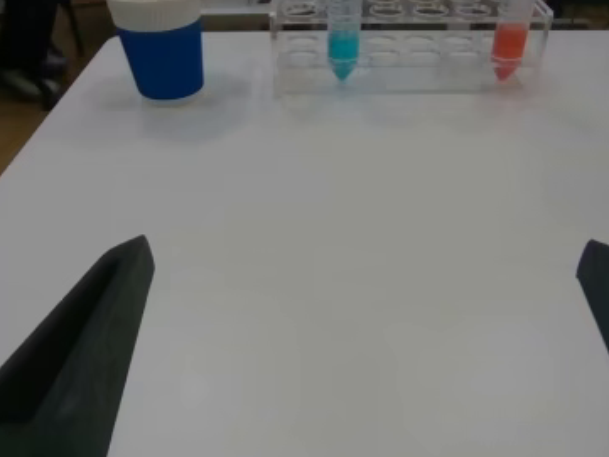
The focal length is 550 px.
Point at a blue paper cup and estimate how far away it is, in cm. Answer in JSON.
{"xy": [154, 2], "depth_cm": 41.1}
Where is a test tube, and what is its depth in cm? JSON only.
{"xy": [513, 44], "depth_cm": 46.9}
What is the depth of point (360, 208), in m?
0.37
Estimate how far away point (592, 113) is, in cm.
47.2
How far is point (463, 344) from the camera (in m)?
0.29
